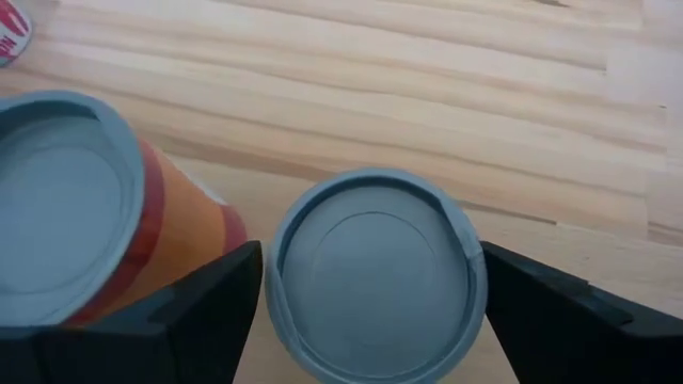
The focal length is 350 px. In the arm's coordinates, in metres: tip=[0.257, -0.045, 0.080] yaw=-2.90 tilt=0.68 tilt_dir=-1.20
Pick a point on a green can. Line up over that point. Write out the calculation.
Green can: pixel (372, 271)
Going straight down, the gripper lands at: (372, 253)
Gap right in the picture ≈ 0.001 m
Gap up in the picture ≈ -0.006 m
Picture right, in the arm's axes = (cos(yaw), sin(yaw)) = (cos(-2.90), sin(-2.90)) = (-0.971, -0.239)
Picture up, in the arm's axes = (-sin(yaw), cos(yaw)) = (0.239, -0.971)
Move = gap right · picture right + gap up · picture up = 0.001 · (-0.971, -0.239) + (-0.006) · (0.239, -0.971) = (-0.002, 0.006) m
Target = tip + move = (0.257, -0.045) + (-0.002, 0.006) = (0.255, -0.039) m
Distance to move = √((-0.002)² + 0.006²) = 0.006 m
Already lined up (within 0.02 m)? 0.006 < 0.02, so yes
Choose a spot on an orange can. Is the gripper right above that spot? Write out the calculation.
Orange can: pixel (74, 230)
Going straight down, the gripper lands at: (372, 253)
Gap right in the picture ≈ -0.079 m
Gap up in the picture ≈ 0.003 m
Picture right, in the arm's axes = (cos(yaw), sin(yaw)) = (cos(-2.90), sin(-2.90)) = (-0.971, -0.239)
Picture up, in the arm's axes = (-sin(yaw), cos(yaw)) = (0.239, -0.971)
Move = gap right · picture right + gap up · picture up = -0.079 · (-0.971, -0.239) + 0.003 · (0.239, -0.971) = (0.077, 0.016) m
Target = tip + move = (0.257, -0.045) + (0.077, 0.016) = (0.334, -0.029) m
Distance to move = √(0.077² + 0.016²) = 0.079 m
Lined up (within 0.02 m)? 0.079 ≥ 0.02, so no
